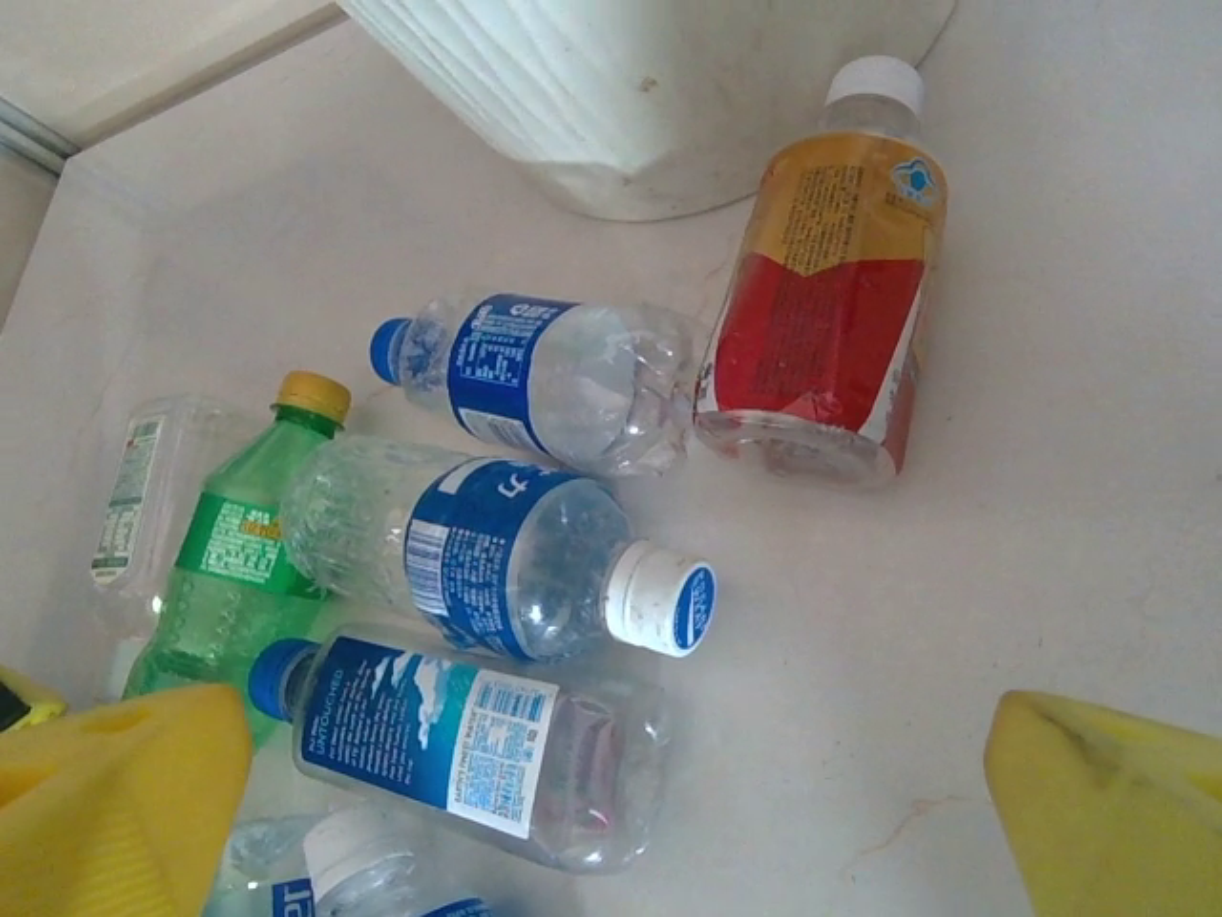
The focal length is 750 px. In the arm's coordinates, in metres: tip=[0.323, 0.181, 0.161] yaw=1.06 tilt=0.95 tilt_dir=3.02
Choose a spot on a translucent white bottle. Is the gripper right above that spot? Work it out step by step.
Translucent white bottle: at (579, 383)
Spot straight below the gripper: (853, 748)
Gap right in the image ≈ -0.060 m
Gap up in the image ≈ 0.104 m
Image right, in the arm's axes = (cos(yaw), sin(yaw)) = (cos(1.06), sin(1.06)) = (0.489, 0.872)
Image up, in the arm's axes = (-sin(yaw), cos(yaw)) = (-0.872, 0.489)
Move = gap right * image right + gap up * image up = -0.060 * (0.489, 0.872) + 0.104 * (-0.872, 0.489) = (-0.120, -0.001) m
Goal = tip + move = (0.323, 0.181) + (-0.120, -0.001) = (0.203, 0.180) m
Length of the move = sqrt((-0.120)^2 + (-0.001)^2) = 0.120 m
Lined up (within 0.02 m)? 0.120 >= 0.02, so no
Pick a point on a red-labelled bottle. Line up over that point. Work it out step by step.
Red-labelled bottle: at (812, 362)
Spot straight below the gripper: (853, 748)
Gap right in the image ≈ 0.011 m (as if seen from straight overhead; perspective puts the point's pixel left of the landing spot)
Gap up in the image ≈ 0.093 m
Image right, in the arm's axes = (cos(yaw), sin(yaw)) = (cos(1.06), sin(1.06)) = (0.489, 0.872)
Image up, in the arm's axes = (-sin(yaw), cos(yaw)) = (-0.872, 0.489)
Move = gap right * image right + gap up * image up = 0.011 * (0.489, 0.872) + 0.093 * (-0.872, 0.489) = (-0.076, 0.055) m
Goal = tip + move = (0.323, 0.181) + (-0.076, 0.055) = (0.247, 0.236) m
Length of the move = sqrt((-0.076)^2 + 0.055^2) = 0.094 m
Already lined up (within 0.02 m)? 0.094 >= 0.02, so no
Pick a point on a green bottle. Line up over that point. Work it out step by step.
Green bottle: at (235, 597)
Spot straight below the gripper: (853, 748)
Gap right in the image ≈ -0.216 m
Gap up in the image ≈ 0.053 m
Image right, in the arm's axes = (cos(yaw), sin(yaw)) = (cos(1.06), sin(1.06)) = (0.489, 0.872)
Image up, in the arm's axes = (-sin(yaw), cos(yaw)) = (-0.872, 0.489)
Move = gap right * image right + gap up * image up = -0.216 * (0.489, 0.872) + 0.053 * (-0.872, 0.489) = (-0.152, -0.162) m
Goal = tip + move = (0.323, 0.181) + (-0.152, -0.162) = (0.171, 0.019) m
Length of the move = sqrt((-0.152)^2 + (-0.162)^2) = 0.222 m
Already lined up (within 0.02 m)? 0.222 >= 0.02, so no
